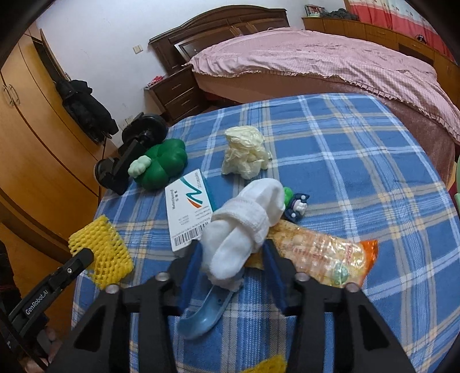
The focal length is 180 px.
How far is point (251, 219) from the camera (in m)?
0.11
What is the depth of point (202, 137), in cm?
27.5
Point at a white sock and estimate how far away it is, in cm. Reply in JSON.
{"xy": [244, 227], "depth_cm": 11.0}
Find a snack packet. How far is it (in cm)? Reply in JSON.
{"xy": [322, 255], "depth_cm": 10.6}
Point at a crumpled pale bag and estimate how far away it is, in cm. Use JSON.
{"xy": [246, 152], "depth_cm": 17.5}
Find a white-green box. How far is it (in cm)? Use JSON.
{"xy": [188, 209], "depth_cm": 17.0}
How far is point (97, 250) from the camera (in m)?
0.15
